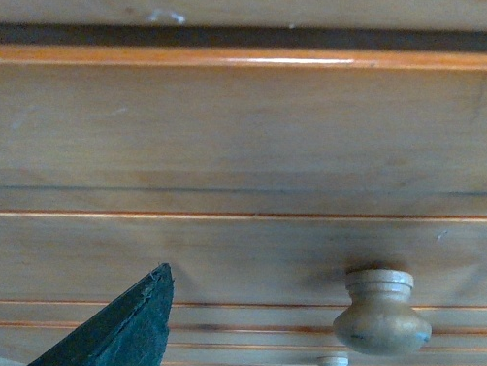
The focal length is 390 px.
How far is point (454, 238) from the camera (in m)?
0.088
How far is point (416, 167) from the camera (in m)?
0.064
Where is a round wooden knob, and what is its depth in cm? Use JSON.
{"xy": [379, 325], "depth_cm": 9.5}
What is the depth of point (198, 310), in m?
0.141
